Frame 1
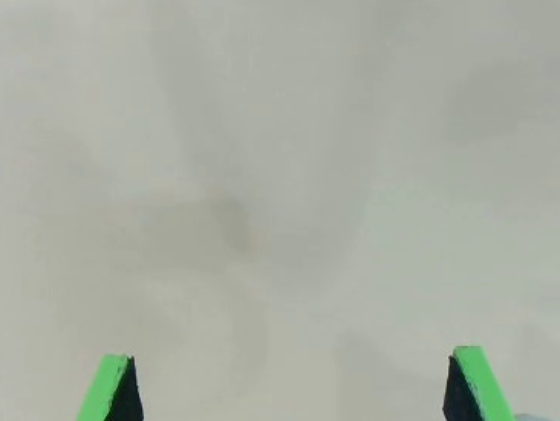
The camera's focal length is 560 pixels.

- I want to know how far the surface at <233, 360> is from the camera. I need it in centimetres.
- About 27.8 centimeters
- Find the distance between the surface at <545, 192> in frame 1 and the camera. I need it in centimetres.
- About 29.4 centimeters
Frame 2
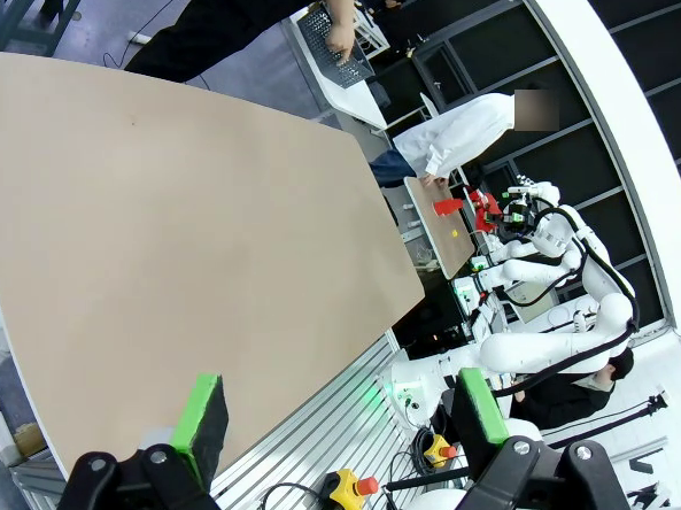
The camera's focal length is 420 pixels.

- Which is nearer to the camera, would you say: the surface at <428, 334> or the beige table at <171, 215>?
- The beige table at <171, 215>
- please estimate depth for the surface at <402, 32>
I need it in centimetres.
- About 429.3 centimeters
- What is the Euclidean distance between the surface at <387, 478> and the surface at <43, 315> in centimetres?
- About 92.9 centimeters
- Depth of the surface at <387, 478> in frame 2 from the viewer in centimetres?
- About 98.0 centimeters
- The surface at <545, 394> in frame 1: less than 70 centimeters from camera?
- Yes
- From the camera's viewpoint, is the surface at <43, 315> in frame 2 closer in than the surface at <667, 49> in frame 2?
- Yes
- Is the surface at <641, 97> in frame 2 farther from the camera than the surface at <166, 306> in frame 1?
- Yes
